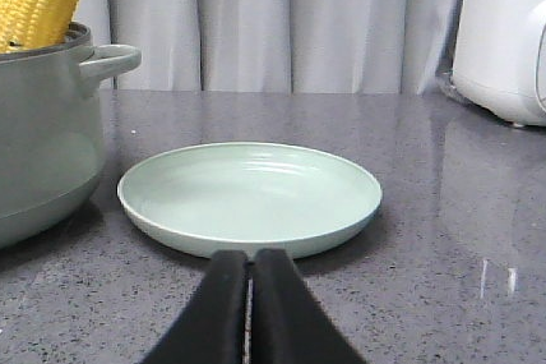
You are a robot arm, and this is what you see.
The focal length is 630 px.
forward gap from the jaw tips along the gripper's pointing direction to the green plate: 35.3 cm
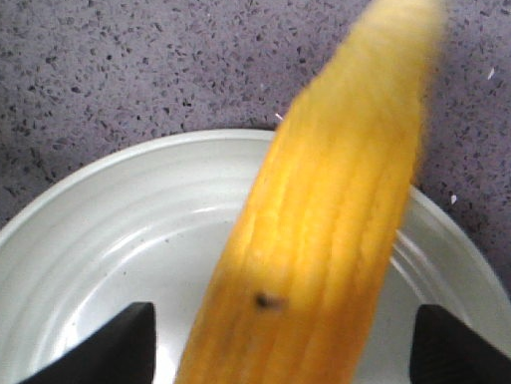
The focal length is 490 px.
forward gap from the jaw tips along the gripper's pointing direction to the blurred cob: 2.2 cm
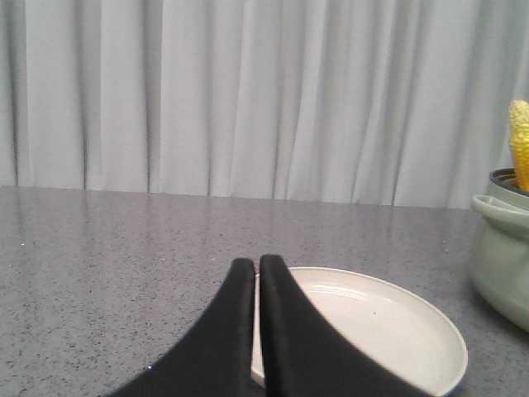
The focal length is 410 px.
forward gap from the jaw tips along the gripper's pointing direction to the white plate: 19.9 cm
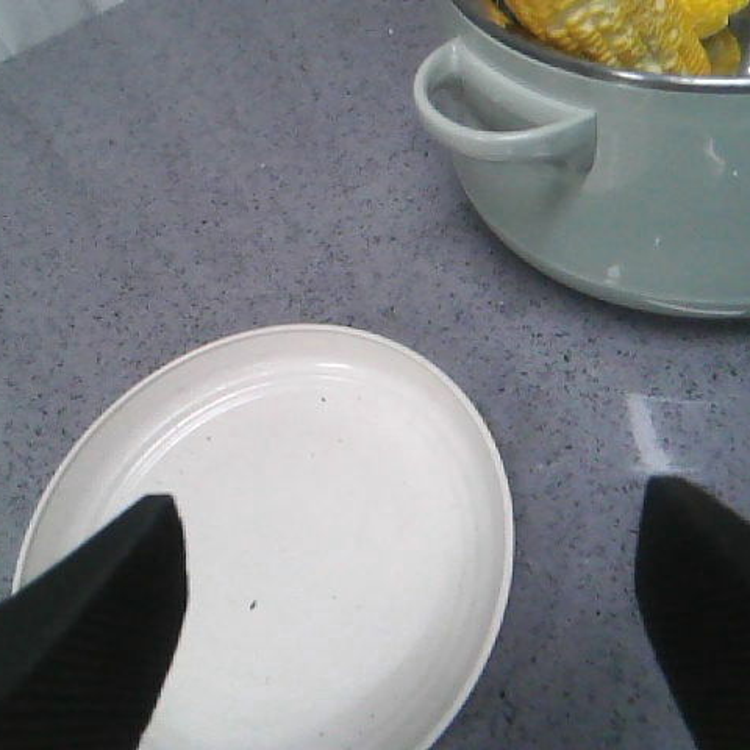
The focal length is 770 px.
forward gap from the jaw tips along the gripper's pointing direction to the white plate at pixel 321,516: 16.8 cm
